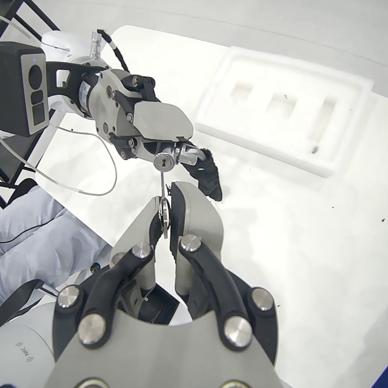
From this photo, how wide is the white foam tray at x=284, y=107? Answer in a sentence.
Answer:
Measured across, the white foam tray at x=284, y=107 comes to 218 millimetres.
Need the white foam tray at x=284, y=107's length. Answer in a sentence.
Answer:
Based on the photo, the length of the white foam tray at x=284, y=107 is estimated at 324 millimetres.
Give an estimate of the distance between the white foam tray at x=284, y=107 and the keyhole at x=163, y=162. Answer in a sentence.
Answer:
A string stretched from the white foam tray at x=284, y=107 to the keyhole at x=163, y=162 would measure 378 millimetres.
Seen from the camera, which is farther off, the keyhole at x=163, y=162 or the white foam tray at x=284, y=107? Answer in a sentence.
Answer:
Seen from the camera, of the keyhole at x=163, y=162 and the white foam tray at x=284, y=107 the further one is the white foam tray.
